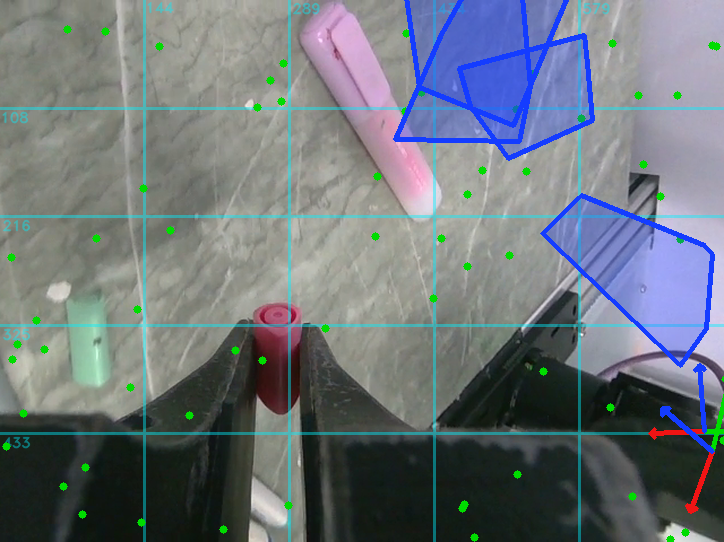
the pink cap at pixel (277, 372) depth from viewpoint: 13 cm.
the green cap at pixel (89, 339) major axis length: 3 cm.
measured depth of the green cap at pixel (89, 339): 16 cm.
